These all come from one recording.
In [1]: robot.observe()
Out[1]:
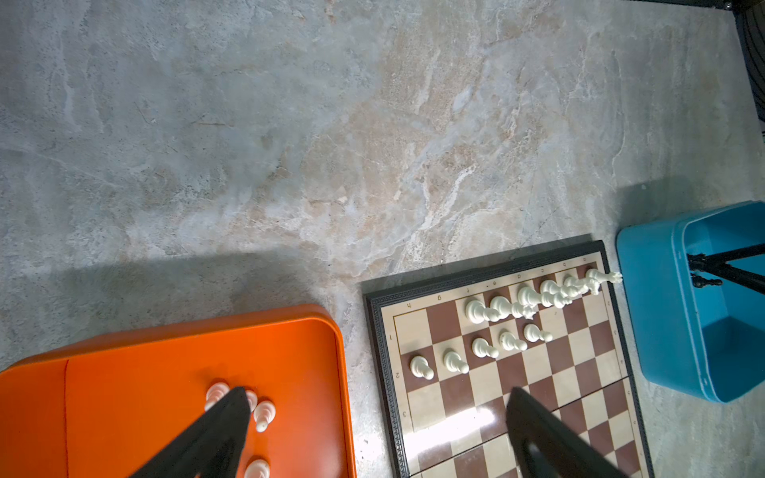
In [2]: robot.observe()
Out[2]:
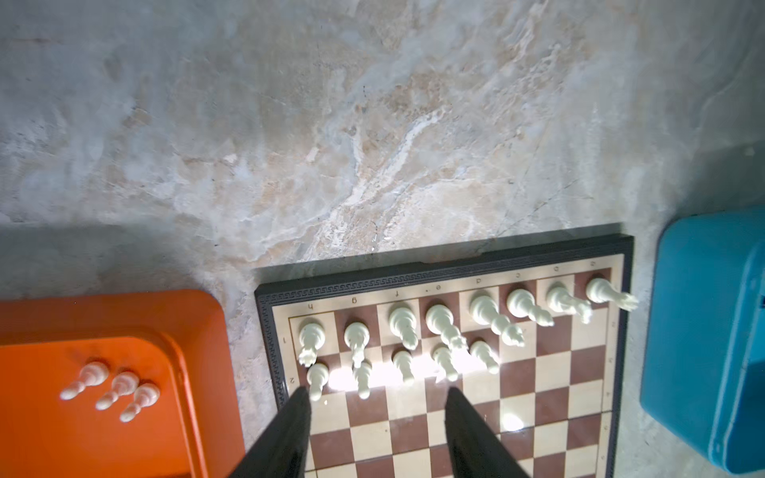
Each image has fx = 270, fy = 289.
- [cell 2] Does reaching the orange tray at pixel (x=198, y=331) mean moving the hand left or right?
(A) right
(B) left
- B
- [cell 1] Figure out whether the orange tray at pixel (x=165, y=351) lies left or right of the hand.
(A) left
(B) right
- A
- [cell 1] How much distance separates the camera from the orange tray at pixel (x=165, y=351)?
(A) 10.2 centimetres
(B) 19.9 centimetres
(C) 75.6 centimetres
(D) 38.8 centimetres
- B
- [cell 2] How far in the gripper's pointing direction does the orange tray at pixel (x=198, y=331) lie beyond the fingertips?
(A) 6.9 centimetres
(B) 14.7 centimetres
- A
